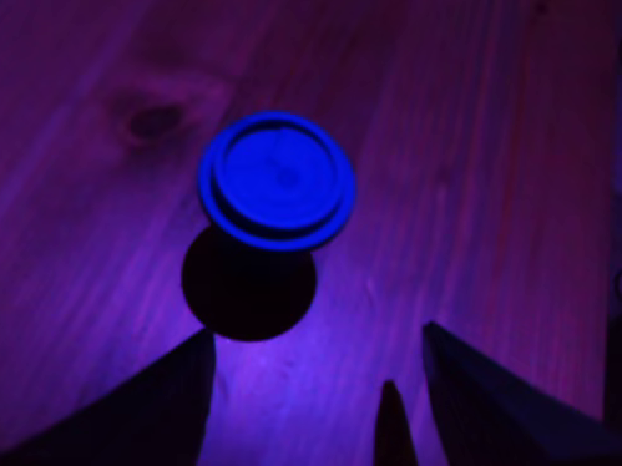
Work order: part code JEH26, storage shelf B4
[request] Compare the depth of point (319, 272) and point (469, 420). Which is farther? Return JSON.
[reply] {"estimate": "point (319, 272)"}
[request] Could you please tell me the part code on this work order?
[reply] The part code is JEH26.
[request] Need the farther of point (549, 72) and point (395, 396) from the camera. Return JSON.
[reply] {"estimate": "point (549, 72)"}
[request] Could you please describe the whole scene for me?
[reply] A round, bright blue object with a raised rim is seen from above a wooden surface, with a dark rounded shape just below it. The scene is bathed in purple and blue light, and dark, out-of-focus gripper parts reach in from the bottom edge.
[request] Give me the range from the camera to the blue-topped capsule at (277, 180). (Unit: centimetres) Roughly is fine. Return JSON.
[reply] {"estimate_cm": 13}
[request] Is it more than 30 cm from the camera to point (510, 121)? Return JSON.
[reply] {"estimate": false}
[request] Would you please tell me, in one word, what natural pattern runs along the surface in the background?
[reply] Woodgrain
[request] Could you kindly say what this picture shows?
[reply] The picture shows a round blue-topped object over a wooden surface under purple light, with dark gripper parts at the bottom.
